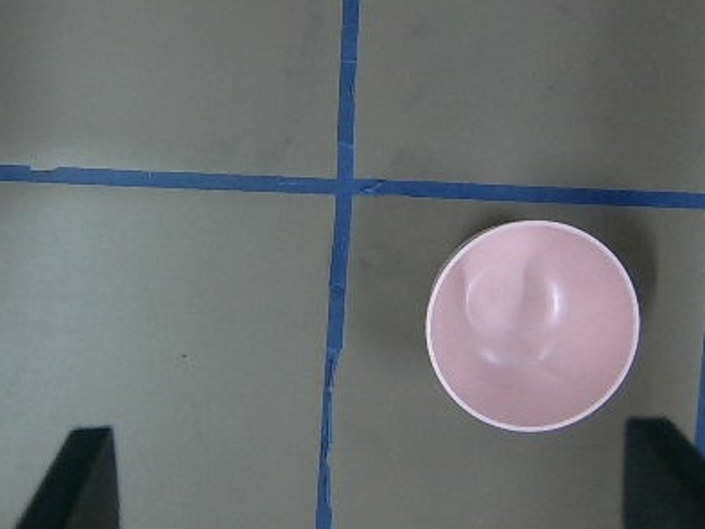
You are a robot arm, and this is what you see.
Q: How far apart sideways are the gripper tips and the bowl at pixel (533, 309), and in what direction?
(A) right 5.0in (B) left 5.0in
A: (A)
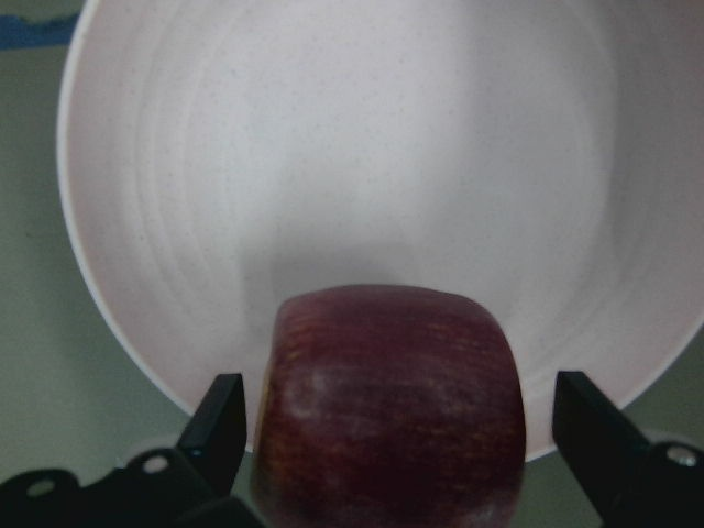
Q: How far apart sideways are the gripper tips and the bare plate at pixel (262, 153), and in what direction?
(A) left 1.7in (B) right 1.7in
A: (A)
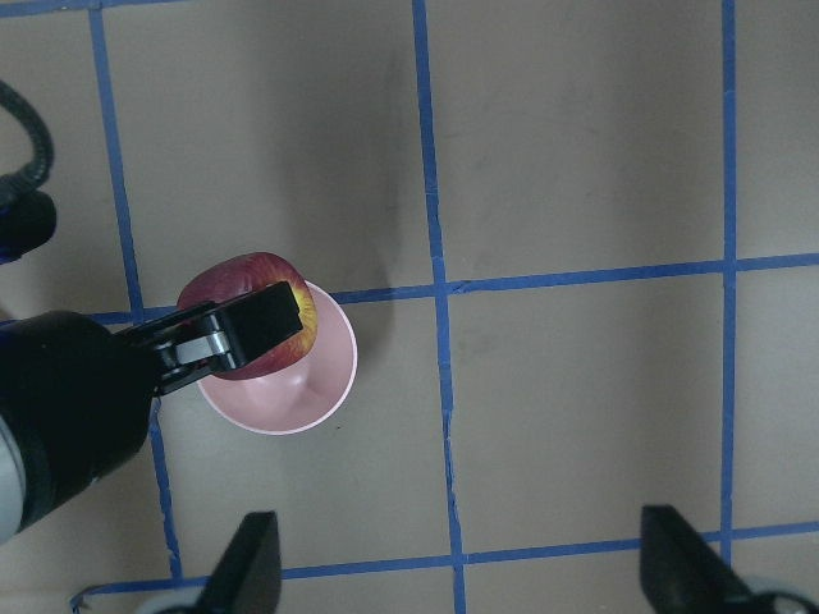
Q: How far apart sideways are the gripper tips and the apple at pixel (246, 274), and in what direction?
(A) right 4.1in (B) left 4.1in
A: (B)
